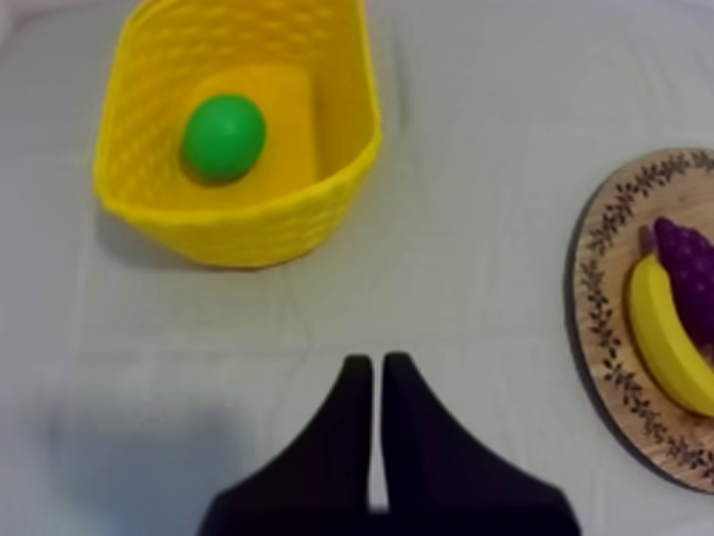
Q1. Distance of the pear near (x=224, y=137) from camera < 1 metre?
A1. yes

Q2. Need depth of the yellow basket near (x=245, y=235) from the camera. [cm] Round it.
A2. About 35 centimetres.

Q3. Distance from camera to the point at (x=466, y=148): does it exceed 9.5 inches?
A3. yes

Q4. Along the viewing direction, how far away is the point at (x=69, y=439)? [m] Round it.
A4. Roughly 0.38 metres.

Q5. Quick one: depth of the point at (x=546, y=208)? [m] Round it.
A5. Depth: 0.45 metres.

